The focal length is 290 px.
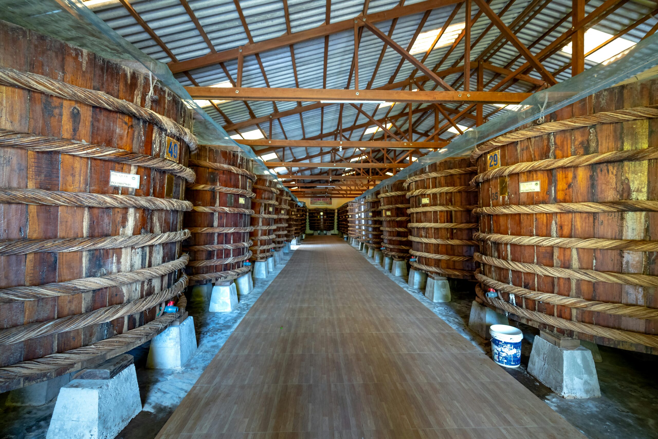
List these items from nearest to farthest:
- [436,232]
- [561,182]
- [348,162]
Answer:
[561,182] < [436,232] < [348,162]

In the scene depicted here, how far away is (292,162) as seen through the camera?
57.4 feet

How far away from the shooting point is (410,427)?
2186 millimetres

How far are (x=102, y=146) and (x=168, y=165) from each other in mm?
571

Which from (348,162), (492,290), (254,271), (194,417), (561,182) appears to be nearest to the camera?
(194,417)

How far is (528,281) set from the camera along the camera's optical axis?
3.12m

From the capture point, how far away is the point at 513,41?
705cm

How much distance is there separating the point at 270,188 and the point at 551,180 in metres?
6.40

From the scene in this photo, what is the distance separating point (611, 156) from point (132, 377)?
447cm

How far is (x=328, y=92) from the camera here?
23.9ft

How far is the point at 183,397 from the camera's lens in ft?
8.37

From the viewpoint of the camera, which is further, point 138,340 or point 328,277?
point 328,277

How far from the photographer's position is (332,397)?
8.36 feet

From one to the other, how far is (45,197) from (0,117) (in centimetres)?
52

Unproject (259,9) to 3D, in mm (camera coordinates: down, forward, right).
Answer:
(-4489, 6125, -1478)

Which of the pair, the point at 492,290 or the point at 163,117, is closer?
the point at 163,117

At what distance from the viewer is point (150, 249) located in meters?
2.61

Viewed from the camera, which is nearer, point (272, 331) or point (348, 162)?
point (272, 331)

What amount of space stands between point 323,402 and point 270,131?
11063 mm

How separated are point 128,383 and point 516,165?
13.9 ft

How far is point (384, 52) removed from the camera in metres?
8.97

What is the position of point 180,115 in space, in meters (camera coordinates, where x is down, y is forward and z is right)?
(-1.10, 3.02, -1.57)

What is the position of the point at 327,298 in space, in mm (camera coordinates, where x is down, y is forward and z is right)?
(1652, 5977, -24)
